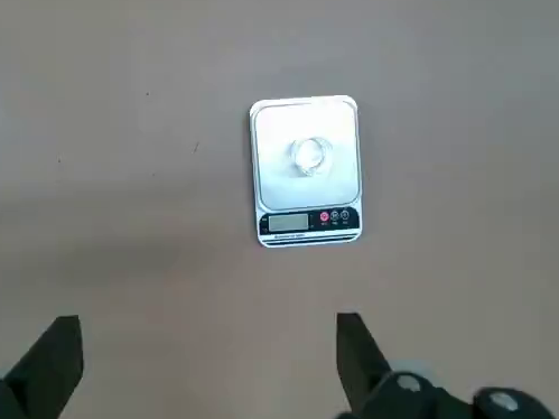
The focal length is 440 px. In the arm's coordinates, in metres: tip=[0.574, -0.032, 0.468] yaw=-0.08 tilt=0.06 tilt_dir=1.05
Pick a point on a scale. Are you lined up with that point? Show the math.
Scale: pixel (304, 139)
Spot straight below the gripper: (223, 182)
Gap right in the picture ≈ 0.107 m
Gap up in the picture ≈ 0.061 m
Picture right, in the arm's axes = (cos(yaw), sin(yaw)) = (cos(-0.08), sin(-0.08)) = (0.997, -0.080)
Picture up, in the arm's axes = (-sin(yaw), cos(yaw)) = (0.080, 0.997)
Move = gap right × picture right + gap up × picture up = 0.107 × (0.997, -0.080) + 0.061 × (0.080, 0.997) = (0.112, 0.052) m
New position = tip + move = (0.574, -0.032) + (0.112, 0.052) = (0.686, 0.020) m
Distance to move = √(0.112² + 0.052²) = 0.123 m
Lined up (within 0.02 m)? 0.123 ≥ 0.02, so no
